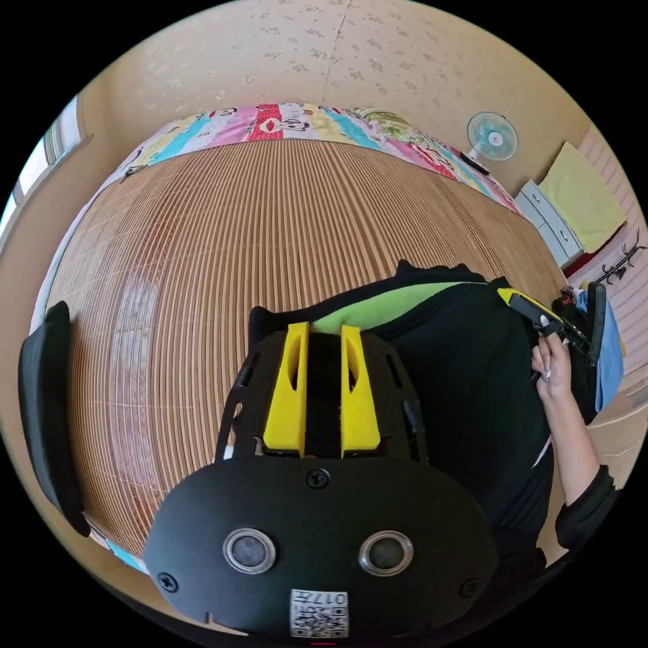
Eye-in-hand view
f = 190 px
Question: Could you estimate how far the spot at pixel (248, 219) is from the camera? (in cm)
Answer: Looks like 23.8 cm.

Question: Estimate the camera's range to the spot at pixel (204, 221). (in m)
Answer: The depth is 0.227 m.

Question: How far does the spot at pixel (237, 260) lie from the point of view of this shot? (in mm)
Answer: 213 mm, roughly.

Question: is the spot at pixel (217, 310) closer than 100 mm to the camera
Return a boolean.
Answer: false

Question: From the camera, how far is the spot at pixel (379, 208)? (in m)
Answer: Estimated at 0.294 m.

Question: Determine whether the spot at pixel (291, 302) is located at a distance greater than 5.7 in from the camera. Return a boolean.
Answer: true

